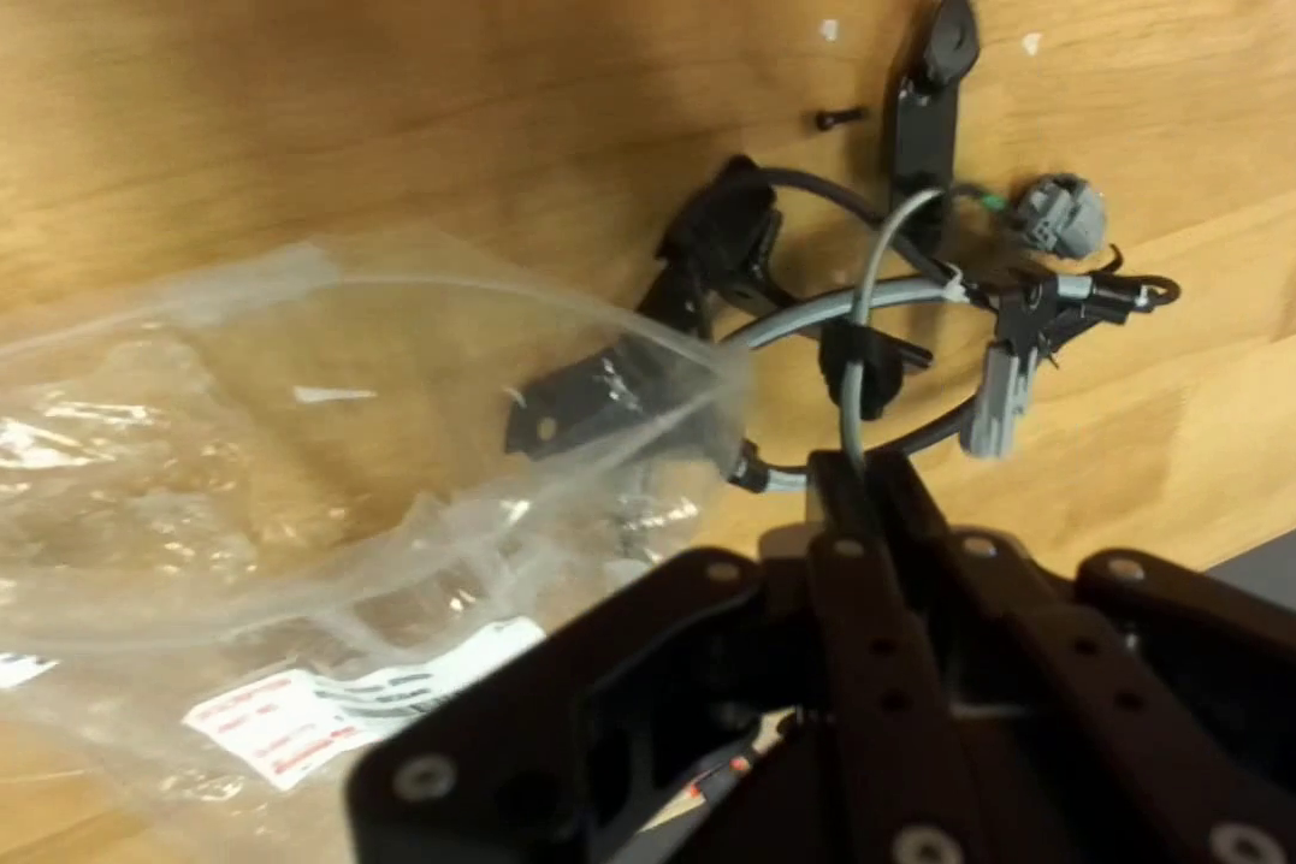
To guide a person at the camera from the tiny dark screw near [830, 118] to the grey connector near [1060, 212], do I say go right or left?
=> right
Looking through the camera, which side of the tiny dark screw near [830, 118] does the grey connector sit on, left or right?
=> right
